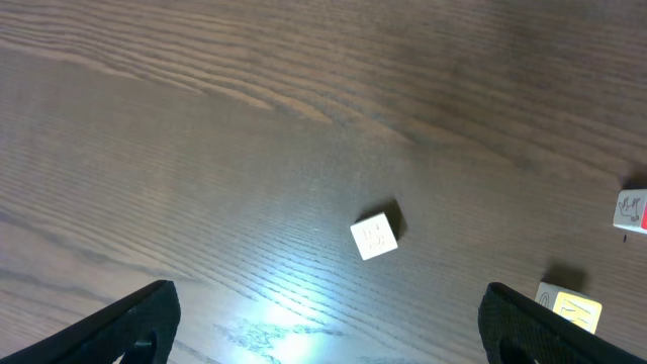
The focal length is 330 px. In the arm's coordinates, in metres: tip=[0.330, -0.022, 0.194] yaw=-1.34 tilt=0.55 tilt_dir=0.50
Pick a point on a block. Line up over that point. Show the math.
Block: pixel (374, 237)
Going straight down, the gripper lands at: (358, 239)
Offset right in the picture ≈ 0.014 m
Offset up in the picture ≈ 0.003 m
Picture right, in the arm's axes = (cos(yaw), sin(yaw)) = (cos(-1.34), sin(-1.34)) = (0.229, -0.973)
Picture up, in the arm's axes = (-sin(yaw), cos(yaw)) = (0.973, 0.229)
Move = offset right × picture right + offset up × picture up = 0.014 × (0.229, -0.973) + 0.003 × (0.973, 0.229) = (0.006, -0.013) m
Goal = tip + move = (0.330, -0.022) + (0.006, -0.013) = (0.336, -0.035) m
Length of the move = √(0.006² + (-0.013)²) = 0.014 m
Lined up to begin with (within 0.02 m)? 0.014 < 0.02, so yes
